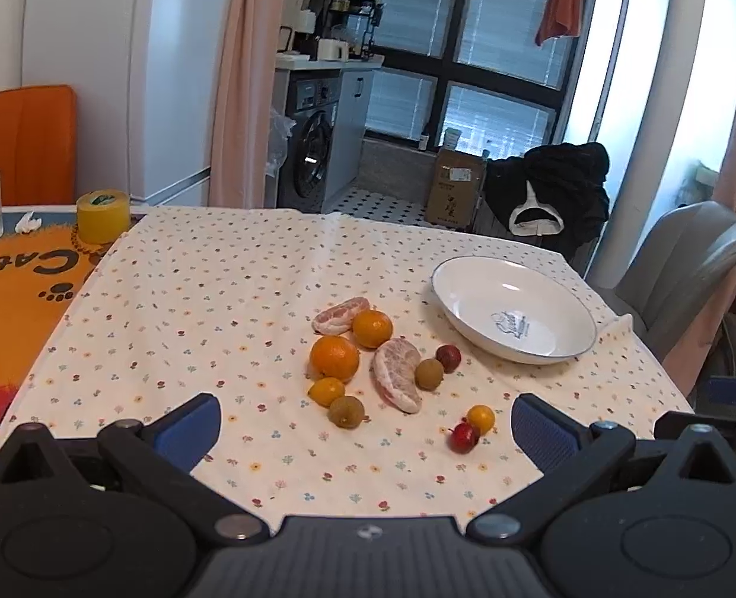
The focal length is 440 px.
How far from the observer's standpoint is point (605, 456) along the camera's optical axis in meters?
0.076

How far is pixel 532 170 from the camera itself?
4.325 feet

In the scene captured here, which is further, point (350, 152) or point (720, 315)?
point (350, 152)

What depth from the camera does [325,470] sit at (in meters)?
0.303

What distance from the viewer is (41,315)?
0.376 m

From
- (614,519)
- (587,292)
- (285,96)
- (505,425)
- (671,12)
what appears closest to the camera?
(614,519)

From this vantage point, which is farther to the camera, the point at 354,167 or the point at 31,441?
the point at 354,167

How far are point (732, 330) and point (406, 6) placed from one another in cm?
265.9

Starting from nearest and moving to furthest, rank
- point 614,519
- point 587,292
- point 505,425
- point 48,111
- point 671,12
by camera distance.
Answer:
1. point 614,519
2. point 505,425
3. point 587,292
4. point 48,111
5. point 671,12

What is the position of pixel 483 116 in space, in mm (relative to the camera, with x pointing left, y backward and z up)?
(-775, -2731, 1226)

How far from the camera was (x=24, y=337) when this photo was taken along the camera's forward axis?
0.342 meters

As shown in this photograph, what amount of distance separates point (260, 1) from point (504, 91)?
77.99 inches

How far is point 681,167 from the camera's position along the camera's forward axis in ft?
3.794

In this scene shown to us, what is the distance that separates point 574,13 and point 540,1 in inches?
30.46

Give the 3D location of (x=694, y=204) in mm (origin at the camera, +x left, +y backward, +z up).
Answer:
(-1032, -1095, 293)

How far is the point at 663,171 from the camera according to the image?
45.80 inches

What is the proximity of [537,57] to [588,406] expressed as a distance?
8.979 feet

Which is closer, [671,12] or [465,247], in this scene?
[465,247]

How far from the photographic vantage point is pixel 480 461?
330 mm

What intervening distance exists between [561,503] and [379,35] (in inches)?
123.27

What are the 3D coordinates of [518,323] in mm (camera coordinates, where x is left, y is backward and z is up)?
(-182, -514, -29)

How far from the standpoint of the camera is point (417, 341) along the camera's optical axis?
0.460 meters

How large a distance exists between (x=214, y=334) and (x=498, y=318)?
0.320 meters
